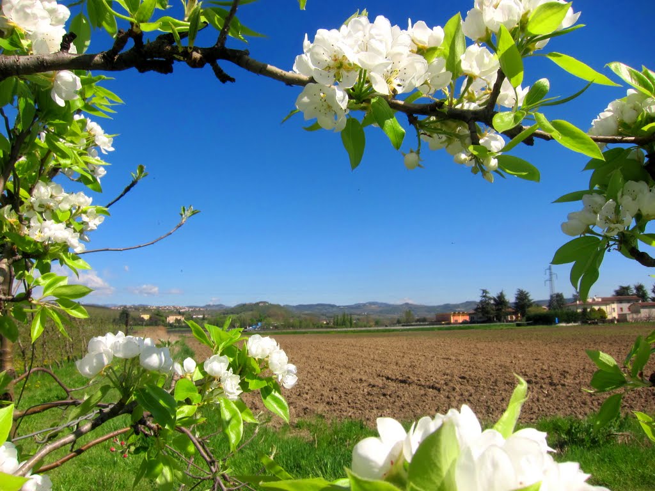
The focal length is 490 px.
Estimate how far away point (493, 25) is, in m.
0.343
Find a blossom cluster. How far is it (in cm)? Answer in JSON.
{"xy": [125, 351], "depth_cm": 41.9}
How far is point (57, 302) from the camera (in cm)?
55.9
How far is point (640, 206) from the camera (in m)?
0.396
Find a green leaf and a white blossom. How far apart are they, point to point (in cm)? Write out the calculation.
Green leaf: pixel (579, 70), depth ≈ 32.4 cm
White blossom: pixel (324, 105), depth ≈ 34.1 cm
Gap in the image plane ≈ 16.9 cm
Depth gap = 34.1 - 32.4 = 1.7 cm
Straight-line distance = sqrt(gap in the image plane^2 + depth gap^2) = sqrt(16.9^2 + 1.7^2) = 17.0 cm
